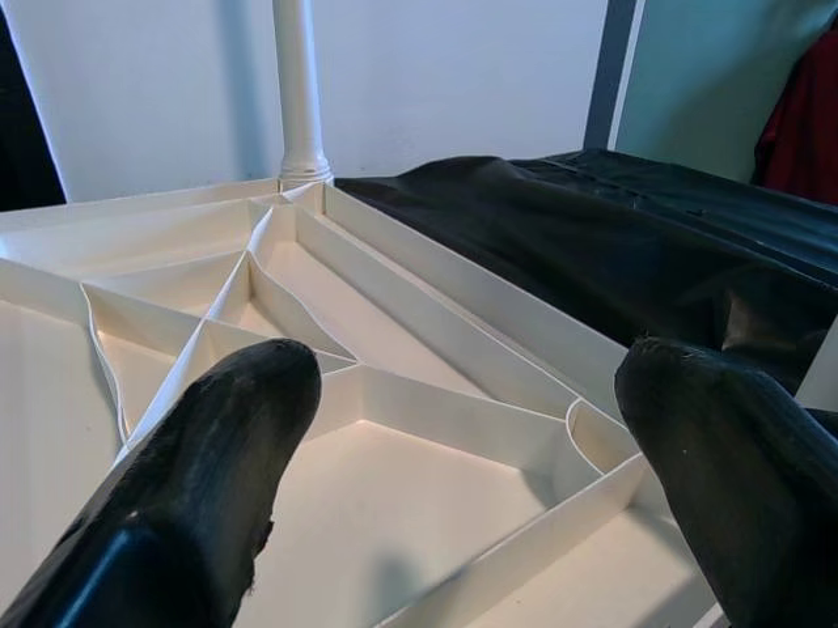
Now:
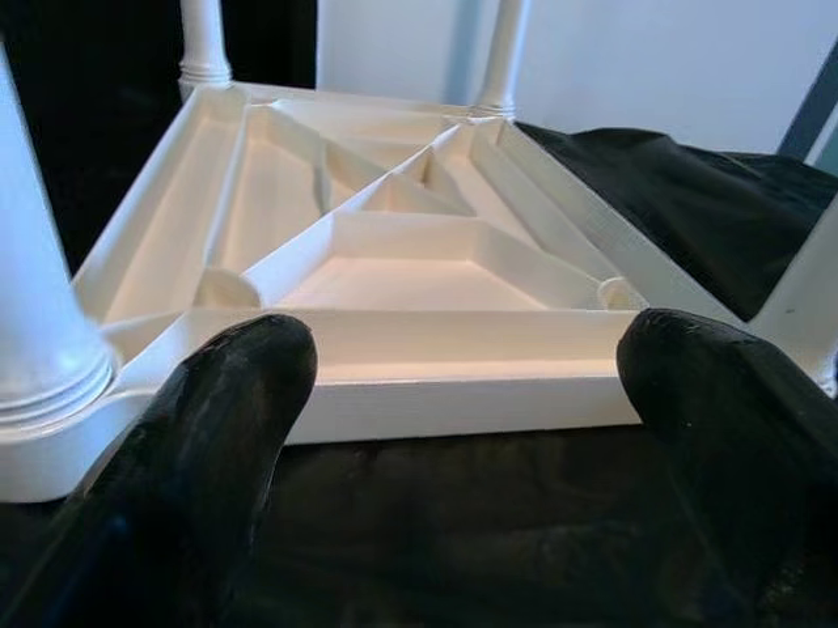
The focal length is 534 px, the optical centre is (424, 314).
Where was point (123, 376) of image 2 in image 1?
out of view
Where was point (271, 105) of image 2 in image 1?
out of view
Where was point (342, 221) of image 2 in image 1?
hidden
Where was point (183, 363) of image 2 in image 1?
on the gripper
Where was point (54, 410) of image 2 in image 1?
out of view
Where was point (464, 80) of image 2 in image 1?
[259, 143]
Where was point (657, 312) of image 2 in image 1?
on the gripper
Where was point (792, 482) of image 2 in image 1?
on the gripper
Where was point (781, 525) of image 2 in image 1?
on the gripper
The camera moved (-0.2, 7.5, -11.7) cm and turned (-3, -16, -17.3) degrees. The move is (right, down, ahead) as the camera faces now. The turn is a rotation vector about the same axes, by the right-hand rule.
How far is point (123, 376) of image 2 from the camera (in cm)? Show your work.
In image 1: out of view, so can't triangulate
Estimated depth ≈ 18.5 cm
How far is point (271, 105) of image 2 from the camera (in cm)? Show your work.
In image 1: out of view, so can't triangulate
Estimated depth ≈ 52.0 cm
